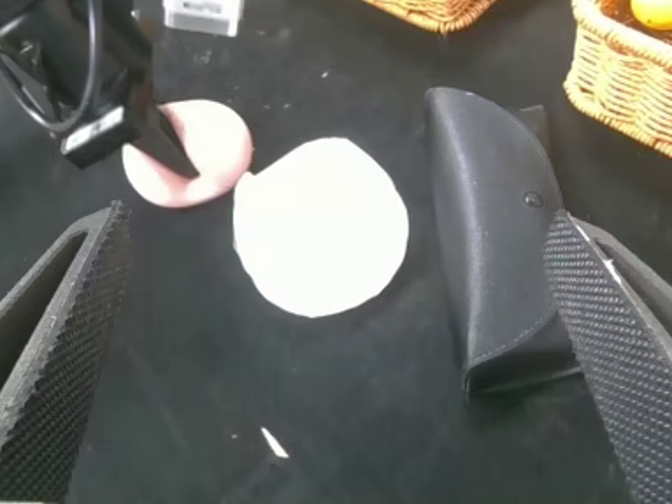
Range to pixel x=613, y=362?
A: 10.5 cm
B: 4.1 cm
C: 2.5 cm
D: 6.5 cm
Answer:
A
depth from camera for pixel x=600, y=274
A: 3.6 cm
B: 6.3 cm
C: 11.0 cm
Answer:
C
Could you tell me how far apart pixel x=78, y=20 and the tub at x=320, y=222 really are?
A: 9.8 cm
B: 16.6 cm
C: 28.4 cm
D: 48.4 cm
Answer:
B
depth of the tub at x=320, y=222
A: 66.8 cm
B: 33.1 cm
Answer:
B
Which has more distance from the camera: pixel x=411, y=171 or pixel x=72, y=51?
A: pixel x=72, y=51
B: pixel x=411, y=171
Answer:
B
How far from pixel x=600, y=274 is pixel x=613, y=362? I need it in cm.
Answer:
1.6 cm
